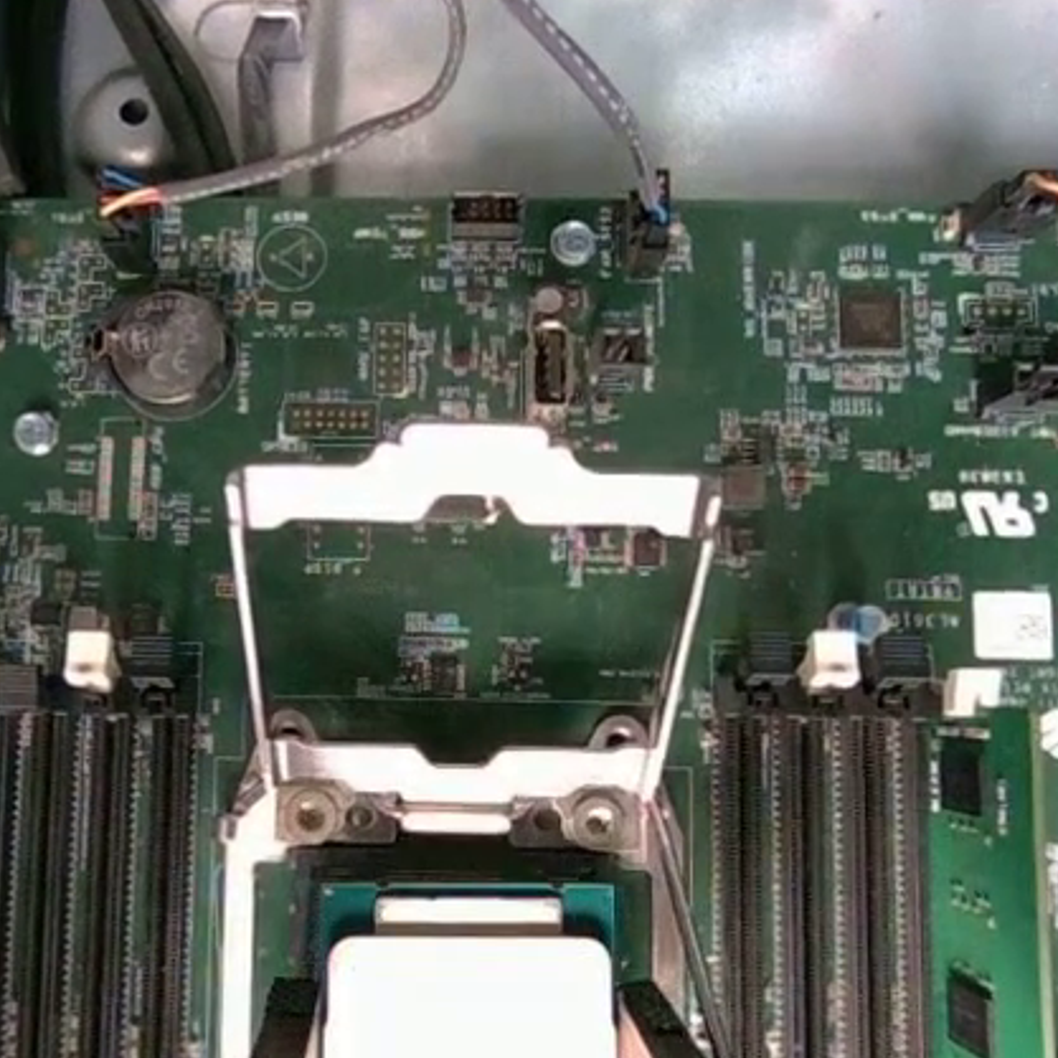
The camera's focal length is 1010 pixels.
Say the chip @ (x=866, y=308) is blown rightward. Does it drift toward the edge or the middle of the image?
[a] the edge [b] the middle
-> [a] the edge
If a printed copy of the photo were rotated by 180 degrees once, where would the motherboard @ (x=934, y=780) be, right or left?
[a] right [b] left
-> [b] left
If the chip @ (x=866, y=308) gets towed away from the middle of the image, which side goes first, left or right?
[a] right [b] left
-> [a] right
